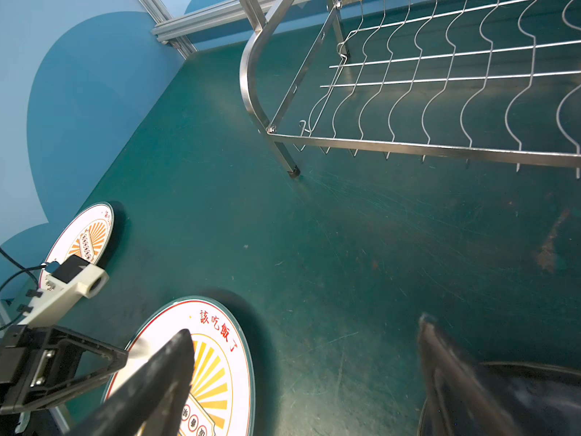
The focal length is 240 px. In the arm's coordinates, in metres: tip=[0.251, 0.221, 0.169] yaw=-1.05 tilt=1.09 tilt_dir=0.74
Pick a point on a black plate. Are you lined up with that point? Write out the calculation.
Black plate: pixel (552, 400)
Going straight down, the gripper lands at: (366, 356)
Error right in the image ~ 0.118 m
Error up in the image ~ -0.026 m
Image right, in the arm's axes = (cos(yaw), sin(yaw)) = (cos(-1.05), sin(-1.05)) = (0.498, -0.867)
Image up, in the arm's axes = (-sin(yaw), cos(yaw)) = (0.867, 0.498)
Move = error right * image right + error up * image up = 0.118 * (0.498, -0.867) + (-0.026) * (0.867, 0.498) = (0.036, -0.115) m
Goal = tip + move = (0.251, 0.221) + (0.036, -0.115) = (0.287, 0.106) m
Length of the move = sqrt(0.036**2 + (-0.115)**2) = 0.121 m
Lined up (within 0.02 m)? 0.121 >= 0.02, so no
